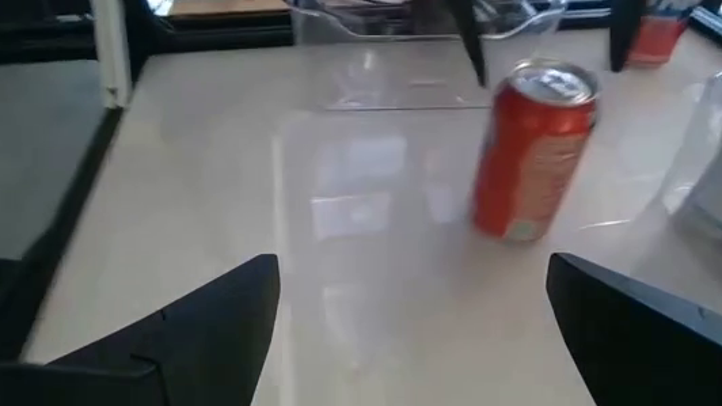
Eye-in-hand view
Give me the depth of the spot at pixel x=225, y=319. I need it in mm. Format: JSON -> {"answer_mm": 78}
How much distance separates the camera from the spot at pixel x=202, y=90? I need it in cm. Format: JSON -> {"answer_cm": 49}
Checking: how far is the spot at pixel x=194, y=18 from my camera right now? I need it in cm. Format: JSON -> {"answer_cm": 58}
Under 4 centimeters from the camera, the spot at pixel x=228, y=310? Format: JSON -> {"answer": false}
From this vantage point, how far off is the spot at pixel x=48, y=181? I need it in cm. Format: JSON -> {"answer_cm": 39}
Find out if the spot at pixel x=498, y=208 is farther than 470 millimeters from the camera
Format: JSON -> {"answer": false}
